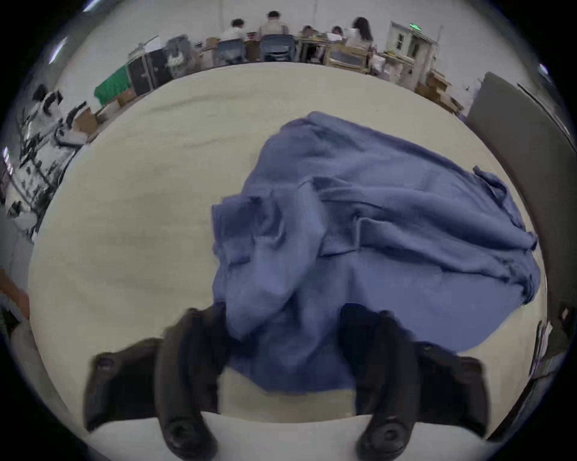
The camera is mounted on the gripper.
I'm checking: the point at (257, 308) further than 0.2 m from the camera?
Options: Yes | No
No
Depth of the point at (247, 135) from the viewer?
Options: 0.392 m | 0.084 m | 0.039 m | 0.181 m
0.181 m
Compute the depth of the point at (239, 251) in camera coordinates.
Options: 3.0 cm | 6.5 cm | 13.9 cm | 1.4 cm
13.9 cm
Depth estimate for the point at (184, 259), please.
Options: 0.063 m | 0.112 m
0.112 m
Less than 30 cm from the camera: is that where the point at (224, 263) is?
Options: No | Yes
Yes
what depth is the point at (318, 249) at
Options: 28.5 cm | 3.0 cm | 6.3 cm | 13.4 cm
13.4 cm
